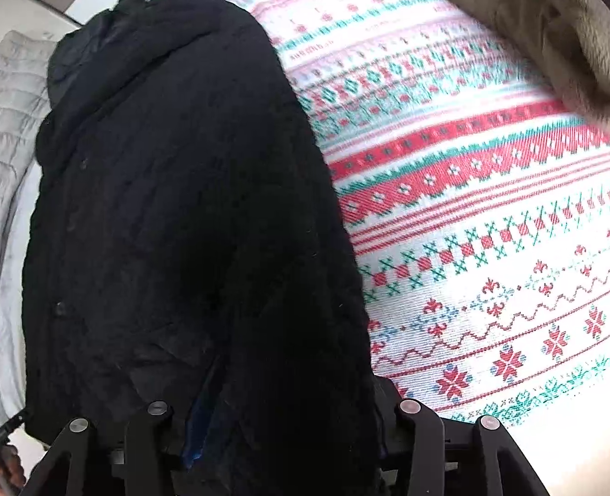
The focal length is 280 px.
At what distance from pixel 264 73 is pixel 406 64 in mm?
102

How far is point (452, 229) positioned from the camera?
125 mm

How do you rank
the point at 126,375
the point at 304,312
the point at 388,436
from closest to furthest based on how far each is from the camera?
the point at 388,436 → the point at 304,312 → the point at 126,375

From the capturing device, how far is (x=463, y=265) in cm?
12.1

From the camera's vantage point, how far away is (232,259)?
0.473 feet

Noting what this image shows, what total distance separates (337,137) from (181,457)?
16.6 cm

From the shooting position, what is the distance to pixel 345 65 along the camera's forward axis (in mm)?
172

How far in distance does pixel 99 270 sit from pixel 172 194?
10.3cm

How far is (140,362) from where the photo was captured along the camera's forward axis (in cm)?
15.8

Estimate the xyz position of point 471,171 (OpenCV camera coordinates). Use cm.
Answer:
(8.7, -4.1, 12.5)

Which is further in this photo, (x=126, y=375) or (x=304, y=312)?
(x=126, y=375)

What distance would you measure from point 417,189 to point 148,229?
6.73 inches

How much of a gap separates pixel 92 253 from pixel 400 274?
24.7cm

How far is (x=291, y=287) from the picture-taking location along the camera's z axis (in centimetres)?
12.6

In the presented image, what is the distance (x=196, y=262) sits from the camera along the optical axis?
0.504 ft

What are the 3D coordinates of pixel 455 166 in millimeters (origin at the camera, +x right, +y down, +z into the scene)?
(79, -44, 129)

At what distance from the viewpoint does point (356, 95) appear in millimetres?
160

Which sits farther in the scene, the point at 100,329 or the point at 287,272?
the point at 100,329

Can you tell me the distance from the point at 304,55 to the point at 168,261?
0.616 ft

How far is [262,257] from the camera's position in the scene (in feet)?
0.446

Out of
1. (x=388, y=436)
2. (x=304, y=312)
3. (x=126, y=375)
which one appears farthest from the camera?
(x=126, y=375)

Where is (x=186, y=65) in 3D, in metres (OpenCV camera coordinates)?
(-0.112, -0.187, 0.222)

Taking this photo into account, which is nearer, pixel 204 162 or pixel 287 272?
pixel 287 272
